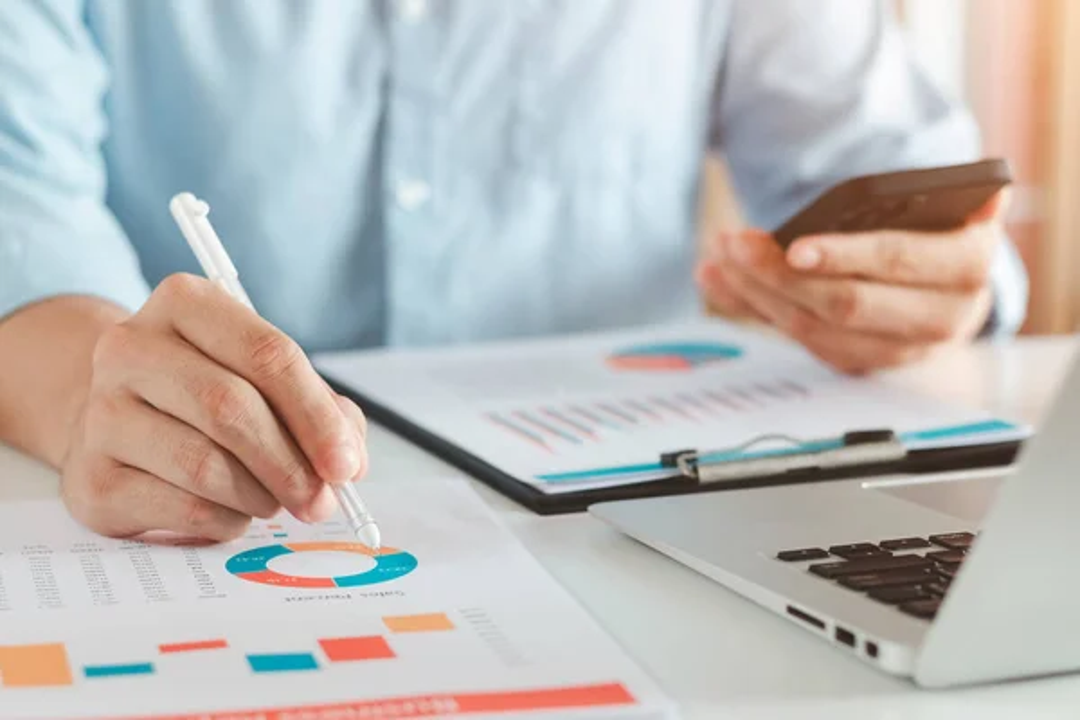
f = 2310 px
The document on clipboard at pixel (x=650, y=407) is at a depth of 99.5 centimetres.
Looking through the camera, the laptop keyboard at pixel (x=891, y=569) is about 73.0 centimetres away.
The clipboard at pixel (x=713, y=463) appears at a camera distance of 87.7 centimetres.
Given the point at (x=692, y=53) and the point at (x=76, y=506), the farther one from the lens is the point at (x=692, y=53).
